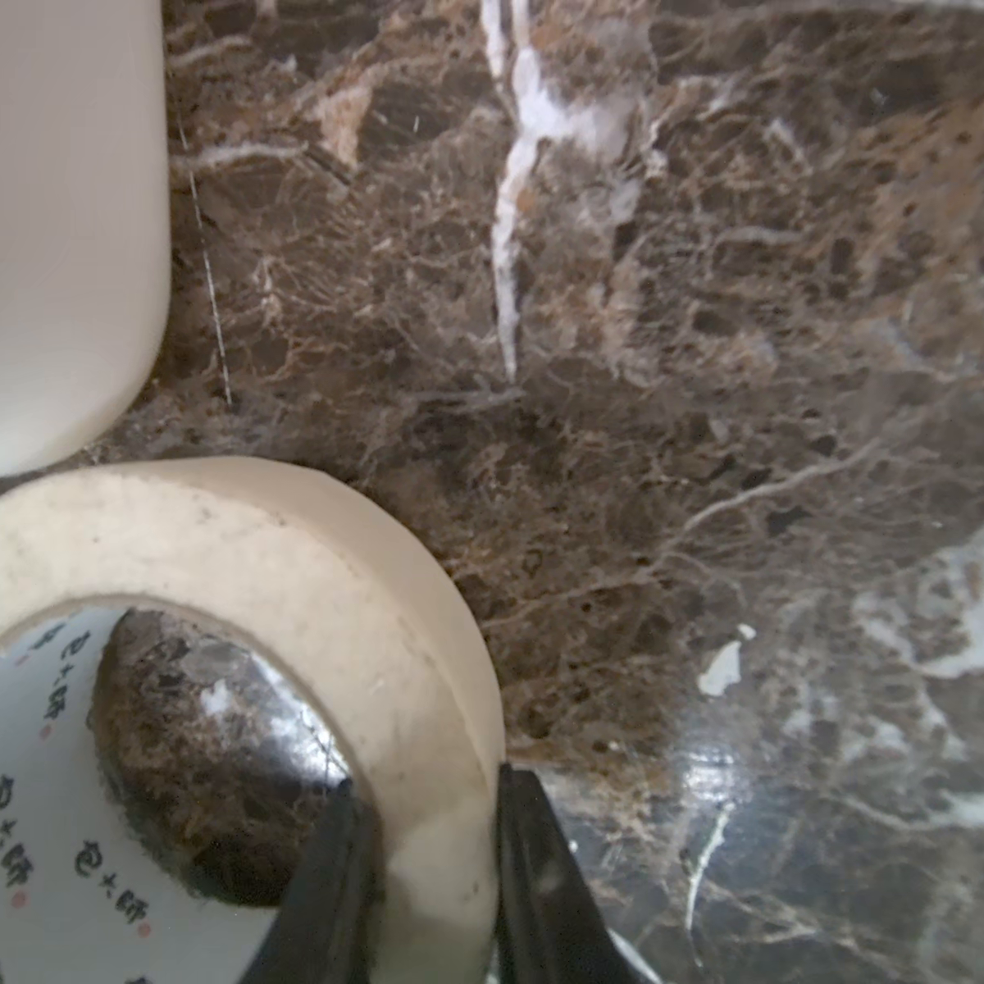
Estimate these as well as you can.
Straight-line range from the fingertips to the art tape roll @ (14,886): 8.3 centimetres.
